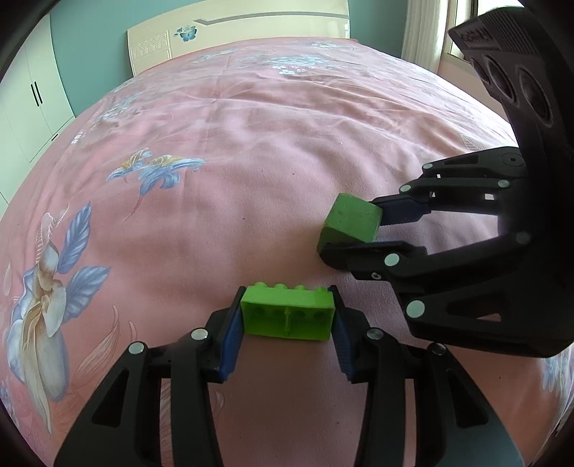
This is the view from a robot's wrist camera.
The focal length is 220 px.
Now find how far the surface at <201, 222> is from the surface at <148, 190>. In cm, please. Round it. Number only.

7

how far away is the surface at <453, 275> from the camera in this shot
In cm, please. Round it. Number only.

7

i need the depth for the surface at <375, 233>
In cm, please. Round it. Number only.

11

